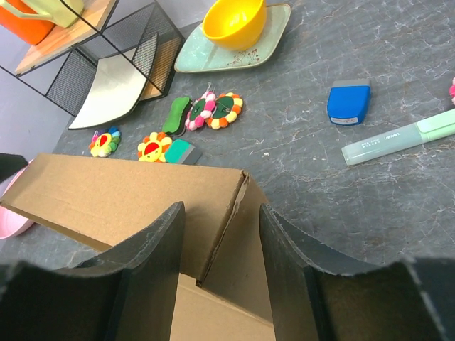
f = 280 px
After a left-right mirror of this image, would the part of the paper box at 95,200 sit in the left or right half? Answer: right
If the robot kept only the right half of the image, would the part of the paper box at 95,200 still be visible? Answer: no
